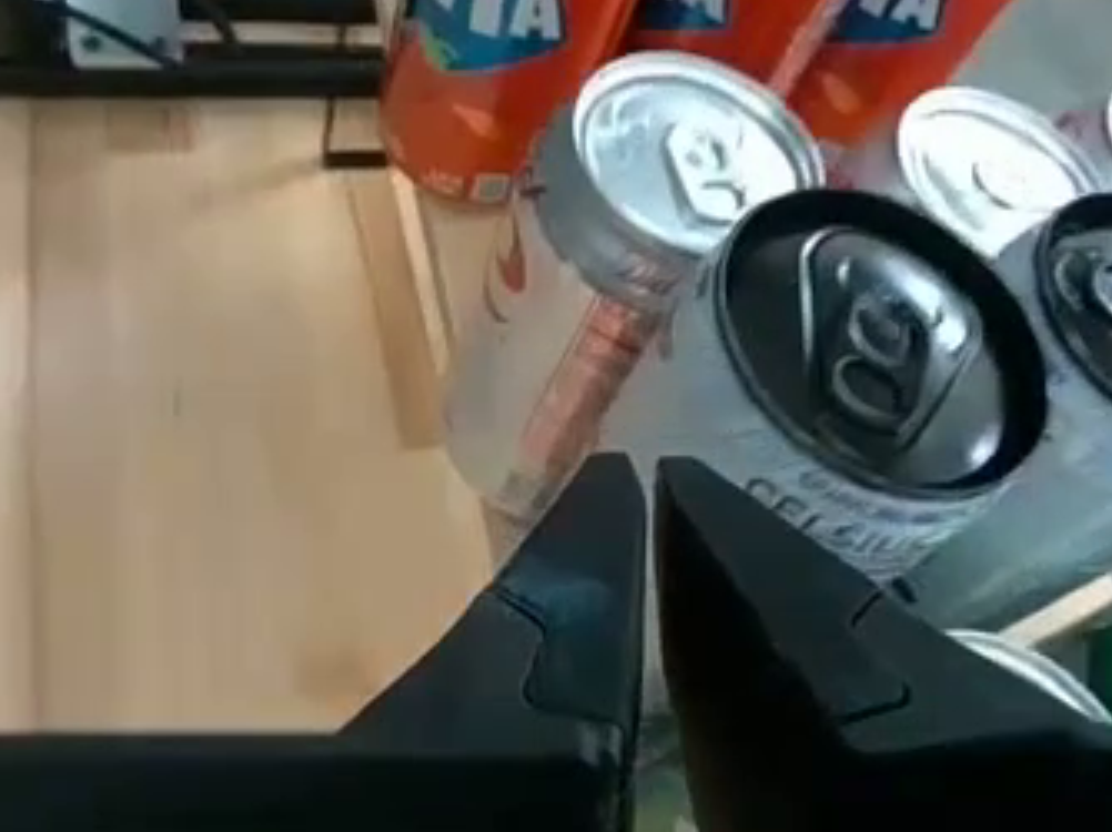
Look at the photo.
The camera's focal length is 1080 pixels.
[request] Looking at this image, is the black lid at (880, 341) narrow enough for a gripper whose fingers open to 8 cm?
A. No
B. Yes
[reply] B
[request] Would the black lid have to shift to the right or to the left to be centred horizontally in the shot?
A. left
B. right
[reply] A
